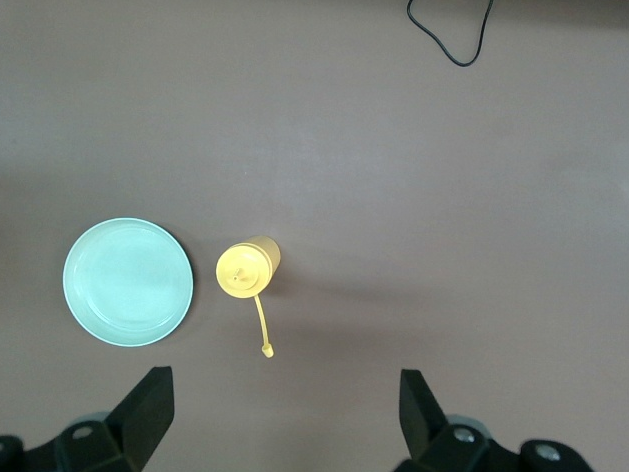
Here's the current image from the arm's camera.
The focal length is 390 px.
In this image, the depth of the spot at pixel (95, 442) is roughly 10.1 cm.
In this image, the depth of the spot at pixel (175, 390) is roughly 62.3 cm.
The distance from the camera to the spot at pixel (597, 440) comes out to 62.8 cm.
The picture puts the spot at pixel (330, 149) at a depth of 59.9 cm.
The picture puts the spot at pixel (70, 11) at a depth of 58.5 cm.
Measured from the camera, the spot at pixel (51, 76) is 59.1 cm away.
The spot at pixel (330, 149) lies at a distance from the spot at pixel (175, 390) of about 45.9 cm.
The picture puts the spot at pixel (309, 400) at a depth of 62.4 cm.
